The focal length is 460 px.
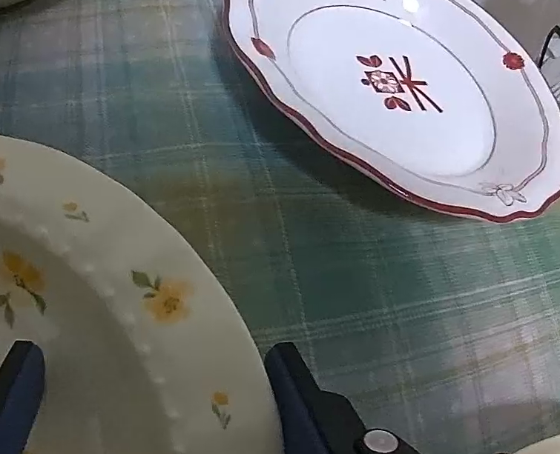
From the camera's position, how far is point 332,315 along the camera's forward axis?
0.497 ft

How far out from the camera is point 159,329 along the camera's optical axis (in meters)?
0.103

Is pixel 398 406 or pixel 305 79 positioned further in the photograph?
pixel 305 79

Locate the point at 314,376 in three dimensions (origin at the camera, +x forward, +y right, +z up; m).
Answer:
(0.140, 0.013, -0.047)

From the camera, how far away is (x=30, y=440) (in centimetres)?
10.1

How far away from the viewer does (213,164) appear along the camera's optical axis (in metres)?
0.168

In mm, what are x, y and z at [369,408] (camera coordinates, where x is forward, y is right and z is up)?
(139, 32, -58)

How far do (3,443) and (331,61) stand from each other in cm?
19.7

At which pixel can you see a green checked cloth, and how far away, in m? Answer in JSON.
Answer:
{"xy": [378, 289], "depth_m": 0.160}

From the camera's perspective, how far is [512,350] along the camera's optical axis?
16.4 cm

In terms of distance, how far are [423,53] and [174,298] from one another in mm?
198

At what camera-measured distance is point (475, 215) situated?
0.147 metres

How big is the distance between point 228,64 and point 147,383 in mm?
148

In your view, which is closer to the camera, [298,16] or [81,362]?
[81,362]

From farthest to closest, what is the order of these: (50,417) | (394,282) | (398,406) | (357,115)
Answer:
1. (357,115)
2. (394,282)
3. (398,406)
4. (50,417)

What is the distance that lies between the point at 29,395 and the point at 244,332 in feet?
0.175

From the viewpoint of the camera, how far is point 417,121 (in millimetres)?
202

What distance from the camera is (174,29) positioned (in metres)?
0.202
